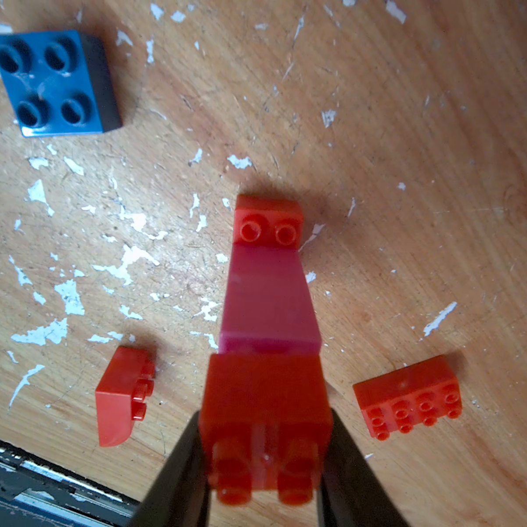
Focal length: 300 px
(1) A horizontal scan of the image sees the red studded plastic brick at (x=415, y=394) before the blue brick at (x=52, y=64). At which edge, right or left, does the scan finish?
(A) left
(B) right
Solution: (A)
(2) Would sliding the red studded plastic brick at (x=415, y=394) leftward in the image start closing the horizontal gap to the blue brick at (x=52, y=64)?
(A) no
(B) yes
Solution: (B)
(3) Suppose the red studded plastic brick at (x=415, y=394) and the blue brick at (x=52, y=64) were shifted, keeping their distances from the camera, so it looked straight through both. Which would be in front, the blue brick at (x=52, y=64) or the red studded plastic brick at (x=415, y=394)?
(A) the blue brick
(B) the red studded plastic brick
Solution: (A)
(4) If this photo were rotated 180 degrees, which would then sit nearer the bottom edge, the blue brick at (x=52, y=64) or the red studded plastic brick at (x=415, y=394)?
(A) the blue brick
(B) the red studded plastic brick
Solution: (A)
